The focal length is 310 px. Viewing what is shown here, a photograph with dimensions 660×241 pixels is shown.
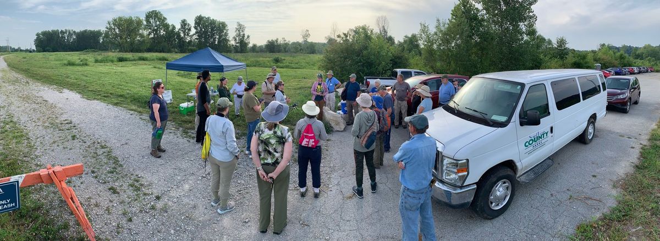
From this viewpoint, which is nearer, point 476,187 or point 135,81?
point 476,187

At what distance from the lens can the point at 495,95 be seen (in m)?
5.09

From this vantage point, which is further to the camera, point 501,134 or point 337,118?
point 337,118

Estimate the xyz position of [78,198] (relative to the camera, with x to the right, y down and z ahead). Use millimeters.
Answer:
(-3840, 1190, 4809)

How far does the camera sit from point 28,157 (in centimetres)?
628

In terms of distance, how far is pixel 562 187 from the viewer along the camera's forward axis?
5.34 meters

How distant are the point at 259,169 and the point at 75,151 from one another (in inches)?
212

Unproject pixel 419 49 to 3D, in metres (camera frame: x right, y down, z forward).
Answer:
(5.81, -4.56, 20.30)

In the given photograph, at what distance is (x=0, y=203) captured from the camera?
2885mm

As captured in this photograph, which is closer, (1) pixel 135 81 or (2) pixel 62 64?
(1) pixel 135 81

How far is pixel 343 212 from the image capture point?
477cm

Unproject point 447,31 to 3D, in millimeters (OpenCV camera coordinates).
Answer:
(6736, -5072, 17953)

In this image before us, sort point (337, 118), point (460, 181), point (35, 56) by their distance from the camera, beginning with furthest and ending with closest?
point (35, 56)
point (337, 118)
point (460, 181)

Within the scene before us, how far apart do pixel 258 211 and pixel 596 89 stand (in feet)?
24.7

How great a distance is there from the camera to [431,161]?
3475 millimetres

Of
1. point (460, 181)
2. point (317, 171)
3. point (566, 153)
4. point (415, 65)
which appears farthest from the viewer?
point (415, 65)

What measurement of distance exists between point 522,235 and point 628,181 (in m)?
3.04

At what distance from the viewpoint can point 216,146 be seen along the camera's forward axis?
14.6 feet

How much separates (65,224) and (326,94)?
22.8 feet

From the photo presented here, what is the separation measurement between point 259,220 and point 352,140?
4.39 m

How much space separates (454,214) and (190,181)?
4.49 meters

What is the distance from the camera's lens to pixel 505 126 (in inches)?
175

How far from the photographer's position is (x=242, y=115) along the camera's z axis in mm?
10234
